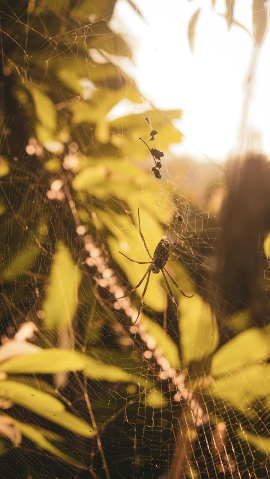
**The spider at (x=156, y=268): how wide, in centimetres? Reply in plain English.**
Around 4 cm, I'd say.

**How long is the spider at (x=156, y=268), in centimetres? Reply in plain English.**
Looks like 9 cm.

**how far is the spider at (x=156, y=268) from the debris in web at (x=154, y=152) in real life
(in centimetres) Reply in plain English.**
Around 9 cm, point to point.

